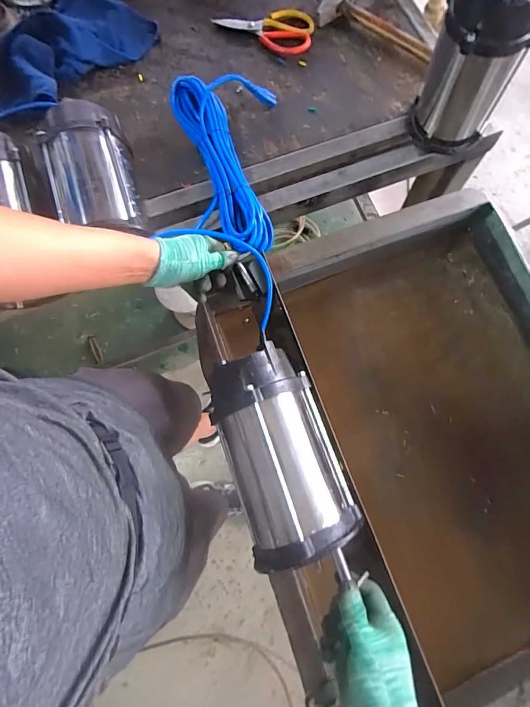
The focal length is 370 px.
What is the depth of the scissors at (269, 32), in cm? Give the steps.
Edge pixels: (213, 24), (312, 18)
Actual size parallel to the image plane ≈ 20.6 cm
Size in the image = √((312 - 213)² + (24 - 18)²) = 99 px
Depth = focal length × actual size / size in the image = 370 × 20.6 / 99 = 77.0 cm
